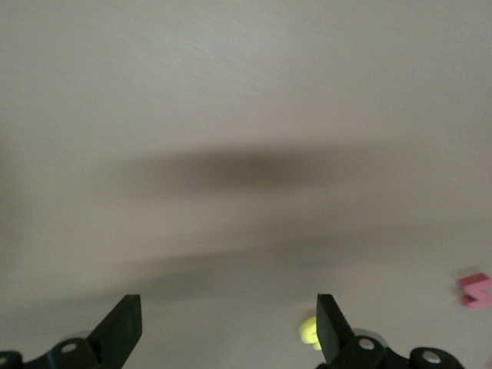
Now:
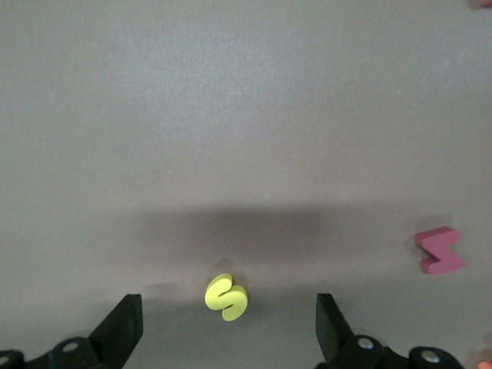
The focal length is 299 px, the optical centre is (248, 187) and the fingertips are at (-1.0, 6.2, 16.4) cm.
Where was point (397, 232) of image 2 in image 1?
[442, 277]
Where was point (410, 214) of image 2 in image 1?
[455, 266]
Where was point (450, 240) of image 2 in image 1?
[486, 285]
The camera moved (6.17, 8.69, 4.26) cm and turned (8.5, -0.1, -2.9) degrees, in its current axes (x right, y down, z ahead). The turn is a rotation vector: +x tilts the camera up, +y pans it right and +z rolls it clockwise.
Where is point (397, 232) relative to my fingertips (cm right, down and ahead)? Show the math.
Match in image 1: (442, 277)
Lens distortion: small
Corrected for the turn = (442, 277) rotated by (-8.5, 0.1, 2.9) degrees = (448, 339)
Disparity in y = 339 - 232 = 107 px
Pixels from centre = 339 - 187 = 152 px
Depth = (focal length * move down - pixels from centre * move ahead) / disparity = (299 * 8.69 - 152 * 4.26) / 107 = (2598.31 - 647.52) / 107 = 1950.79 / 107 = 18.2 cm
Right of the camera = (x - centre x) * depth / focal length = (397 - 248) * 18.2 / 299 = 9.1 cm
Down from the camera = (y - centre y) * depth / focal length = (232 - 187) * 18.2 / 299 = 2.7 cm
Offset = (right, down, depth) - fingertips = (9.1, 2.7, 18.2) - (-1.0, 6.2, 16.4) = (10.1, -3.5, 1.8) cm
Between the fingers? no
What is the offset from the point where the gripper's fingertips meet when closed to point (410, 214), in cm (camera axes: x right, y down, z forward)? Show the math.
Match in image 1: (455, 266)
Lens distortion: small
Corrected for the turn = (455, 266) rotated by (-8.5, 0.1, 2.9) degrees = (462, 327)
Disparity in y = 327 - 214 = 113 px
Pixels from centre = 327 - 187 = 140 px
Depth = (focal length * move down - pixels from centre * move ahead) / disparity = (299 * 8.69 - 140 * 4.26) / 113 = (2598.31 - 596.4) / 113 = 2001.91 / 113 = 17.7 cm
Right of the camera = (x - centre x) * depth / focal length = (410 - 248) * 17.7 / 299 = 9.6 cm
Down from the camera = (y - centre y) * depth / focal length = (214 - 187) * 17.7 / 299 = 1.6 cm
Offset = (right, down, depth) - fingertips = (9.6, 1.6, 17.7) - (-1.0, 6.2, 16.4) = (10.6, -4.6, 1.3) cm
Between the fingers? no
